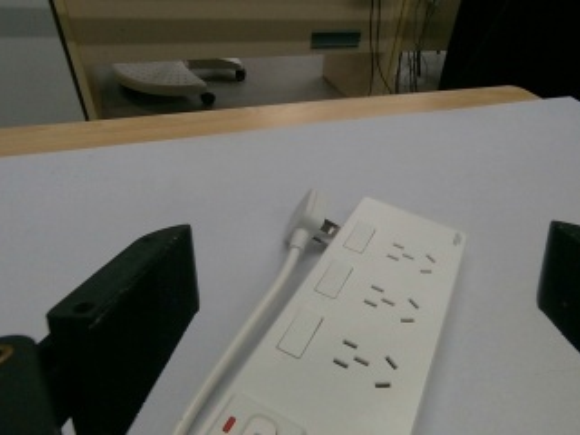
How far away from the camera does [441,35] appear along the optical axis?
1.60 meters

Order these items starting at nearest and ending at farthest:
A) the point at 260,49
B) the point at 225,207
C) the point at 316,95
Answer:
the point at 225,207
the point at 260,49
the point at 316,95

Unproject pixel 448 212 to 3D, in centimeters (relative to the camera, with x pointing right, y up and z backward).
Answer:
(14.0, 0.4, -33.5)

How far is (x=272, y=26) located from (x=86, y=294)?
1439mm

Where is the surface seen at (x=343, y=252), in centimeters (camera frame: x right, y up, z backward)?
(3.6, -2.3, -25.7)

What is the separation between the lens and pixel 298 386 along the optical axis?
0.19 metres

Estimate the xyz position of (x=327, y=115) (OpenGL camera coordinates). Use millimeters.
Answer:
(48, 129, -492)

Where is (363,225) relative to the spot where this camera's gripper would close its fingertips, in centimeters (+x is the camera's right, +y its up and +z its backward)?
(3.3, 0.1, -16.6)

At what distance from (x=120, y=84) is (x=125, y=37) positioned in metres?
0.54

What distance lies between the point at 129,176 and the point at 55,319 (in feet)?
0.99

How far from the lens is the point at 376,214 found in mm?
289

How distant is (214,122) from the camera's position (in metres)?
0.45

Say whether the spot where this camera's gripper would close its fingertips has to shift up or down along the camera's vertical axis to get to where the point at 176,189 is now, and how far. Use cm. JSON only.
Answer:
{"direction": "up", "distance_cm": 3.0}

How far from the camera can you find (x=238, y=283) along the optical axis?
26.2 centimetres

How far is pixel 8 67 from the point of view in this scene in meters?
1.14

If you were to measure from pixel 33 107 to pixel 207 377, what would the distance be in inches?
51.60

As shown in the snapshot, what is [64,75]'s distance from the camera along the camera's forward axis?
120.1 cm

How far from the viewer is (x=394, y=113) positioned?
1.691ft

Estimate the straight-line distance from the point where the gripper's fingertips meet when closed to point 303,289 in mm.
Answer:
127

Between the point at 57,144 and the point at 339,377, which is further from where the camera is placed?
the point at 57,144

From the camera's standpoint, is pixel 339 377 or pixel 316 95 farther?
pixel 316 95

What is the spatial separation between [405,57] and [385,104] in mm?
1384

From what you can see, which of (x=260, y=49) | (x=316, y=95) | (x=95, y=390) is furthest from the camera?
(x=316, y=95)

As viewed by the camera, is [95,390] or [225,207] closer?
[95,390]

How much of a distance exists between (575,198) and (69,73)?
1.31 metres

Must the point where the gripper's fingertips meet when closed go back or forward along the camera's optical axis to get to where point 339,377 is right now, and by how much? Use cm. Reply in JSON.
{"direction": "forward", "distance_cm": 8.0}

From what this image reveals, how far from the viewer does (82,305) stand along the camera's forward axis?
0.220ft
